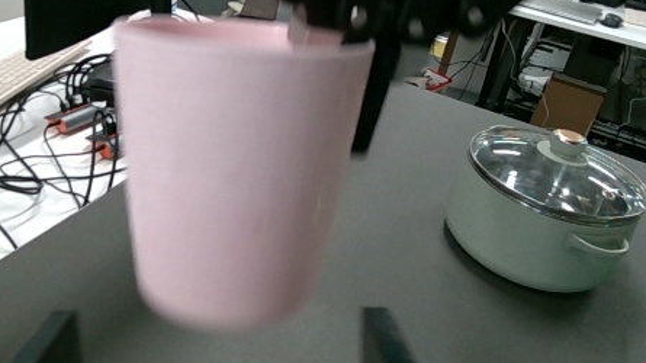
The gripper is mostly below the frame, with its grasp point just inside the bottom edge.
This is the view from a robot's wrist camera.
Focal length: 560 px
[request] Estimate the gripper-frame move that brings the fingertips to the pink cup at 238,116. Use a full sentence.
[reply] Relative to the jaws and in their own frame, the pink cup at 238,116 is 0.006 metres to the right, 0.069 metres up and 0.014 metres back.
